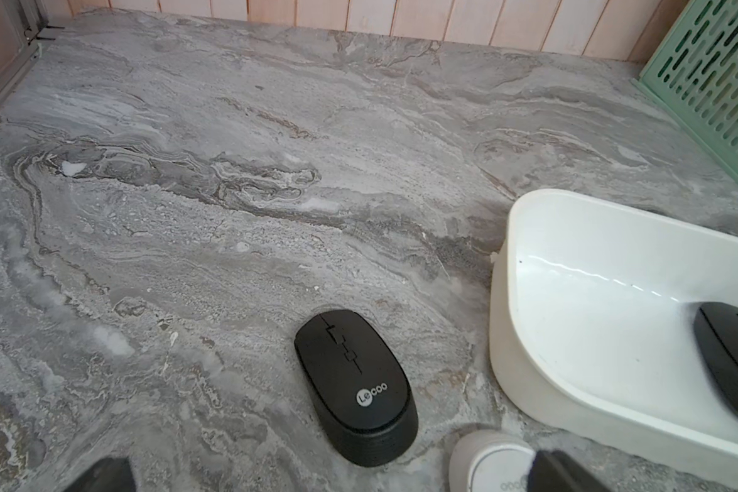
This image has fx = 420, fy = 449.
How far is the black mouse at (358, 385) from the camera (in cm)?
24.9
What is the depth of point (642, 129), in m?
0.499
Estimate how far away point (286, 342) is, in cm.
29.2
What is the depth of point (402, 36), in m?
0.588
